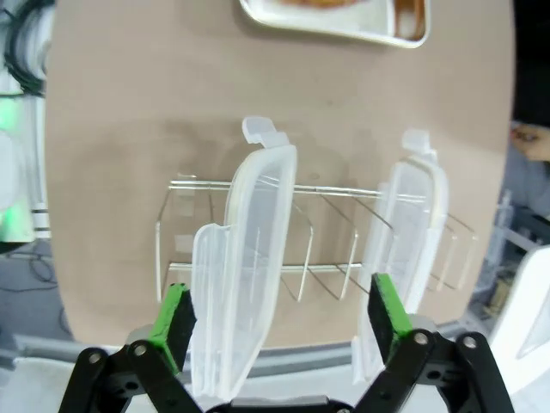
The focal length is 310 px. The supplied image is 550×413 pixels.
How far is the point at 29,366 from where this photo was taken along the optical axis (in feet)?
3.661

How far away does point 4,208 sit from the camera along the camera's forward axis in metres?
0.359

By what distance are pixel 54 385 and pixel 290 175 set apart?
158.9 cm

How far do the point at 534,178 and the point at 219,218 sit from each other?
2285mm

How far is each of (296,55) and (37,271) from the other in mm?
1437

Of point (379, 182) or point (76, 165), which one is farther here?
point (379, 182)

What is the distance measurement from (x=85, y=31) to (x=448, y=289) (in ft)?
1.899

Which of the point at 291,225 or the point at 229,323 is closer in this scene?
the point at 229,323

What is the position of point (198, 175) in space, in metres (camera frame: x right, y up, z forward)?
(-0.074, 0.038, 0.298)

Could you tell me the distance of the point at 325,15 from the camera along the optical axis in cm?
27.2

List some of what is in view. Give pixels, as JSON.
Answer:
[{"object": "wire rack", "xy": [322, 275]}]

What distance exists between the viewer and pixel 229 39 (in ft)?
0.863

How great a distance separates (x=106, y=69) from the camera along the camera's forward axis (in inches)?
9.68

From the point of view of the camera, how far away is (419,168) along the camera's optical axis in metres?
0.213

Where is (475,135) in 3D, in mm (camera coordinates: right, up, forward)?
(273, 107, 355)

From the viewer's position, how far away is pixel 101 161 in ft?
0.895

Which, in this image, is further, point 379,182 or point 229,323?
point 379,182

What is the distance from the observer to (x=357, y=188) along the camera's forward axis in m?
0.338
